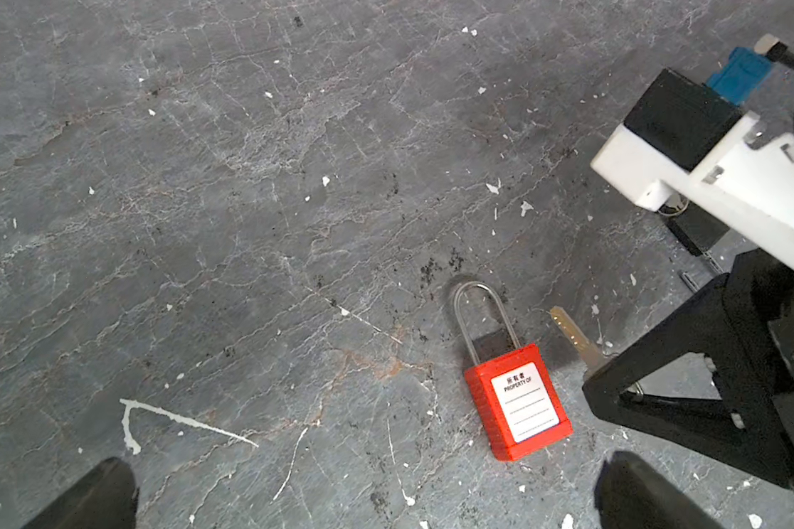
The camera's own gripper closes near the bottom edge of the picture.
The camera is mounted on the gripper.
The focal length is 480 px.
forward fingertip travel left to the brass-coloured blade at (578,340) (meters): 0.160
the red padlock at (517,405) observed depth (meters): 0.246
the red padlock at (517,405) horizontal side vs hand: right
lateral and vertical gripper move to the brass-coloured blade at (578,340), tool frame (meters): right: 0.127 and down: 0.100
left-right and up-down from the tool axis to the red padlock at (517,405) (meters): right: 0.079 and down: 0.103
